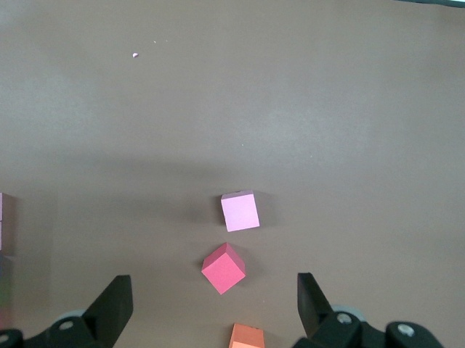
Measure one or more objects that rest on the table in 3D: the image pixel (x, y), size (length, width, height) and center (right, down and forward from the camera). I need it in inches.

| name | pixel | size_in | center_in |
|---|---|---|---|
| pink cube | [224, 267] | [2.7, 2.7, 2.4] | [-0.6, 6.9, 21.4] |

